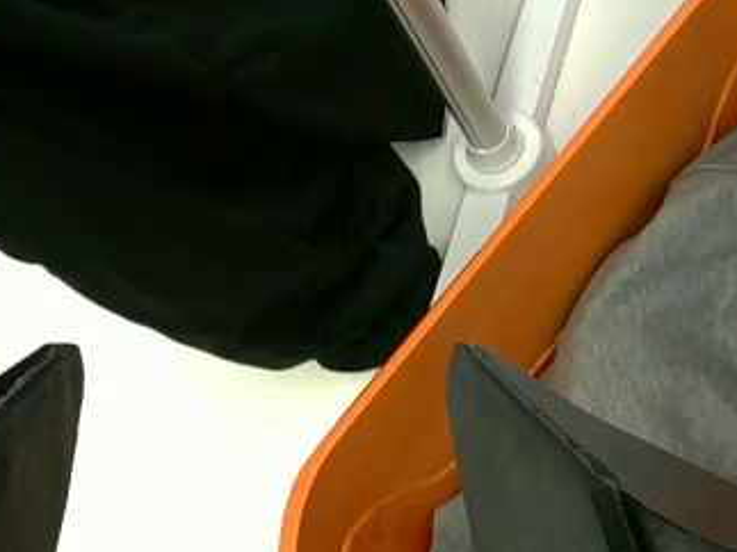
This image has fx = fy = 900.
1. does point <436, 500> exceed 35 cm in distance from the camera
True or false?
True.
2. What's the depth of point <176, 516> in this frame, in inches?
22
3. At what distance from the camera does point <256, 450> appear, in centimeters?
56
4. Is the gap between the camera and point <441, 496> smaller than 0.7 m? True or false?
True.
